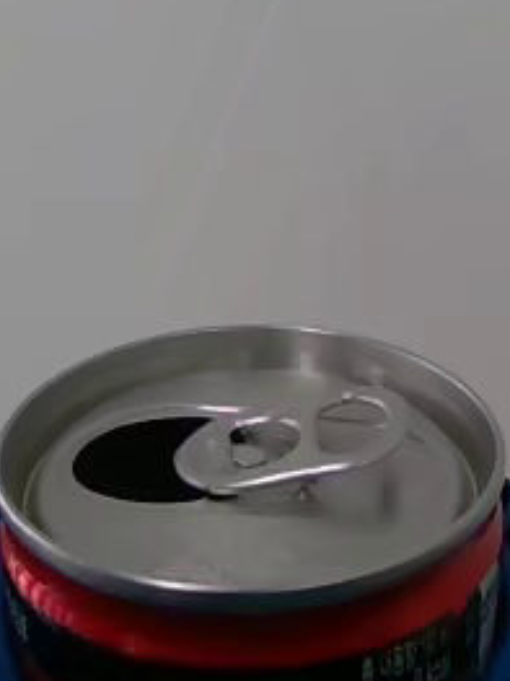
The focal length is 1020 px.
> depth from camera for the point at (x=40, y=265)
About 29.4 cm.
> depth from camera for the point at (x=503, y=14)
About 18.2 cm.
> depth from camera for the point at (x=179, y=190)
About 24.8 cm.
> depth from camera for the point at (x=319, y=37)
About 20.6 cm.
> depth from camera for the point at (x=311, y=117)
About 21.7 cm.
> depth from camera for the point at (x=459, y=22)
About 18.8 cm.
